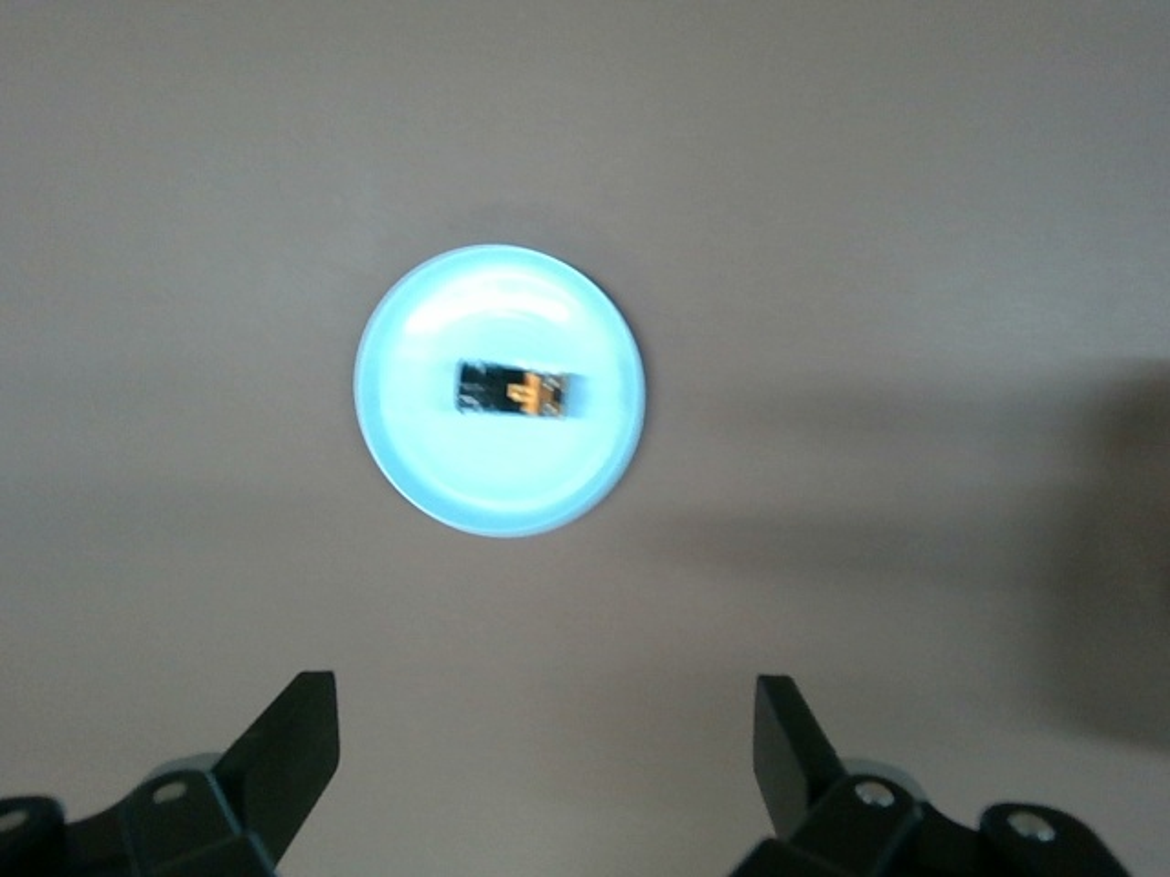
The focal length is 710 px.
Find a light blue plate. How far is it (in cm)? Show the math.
Pixel: (505, 306)
Edge pixels: (395, 286), (604, 495)
Size in the image = sqrt((604 - 395)**2 + (495 - 286)**2) = 296 px
Physical size ~ 18.9 cm
Depth = focal length * physical size / size in the image = 710 * 18.9 / 296 = 45.3 cm
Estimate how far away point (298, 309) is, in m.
0.475
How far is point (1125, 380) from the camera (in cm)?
44.0
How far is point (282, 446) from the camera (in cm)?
49.1
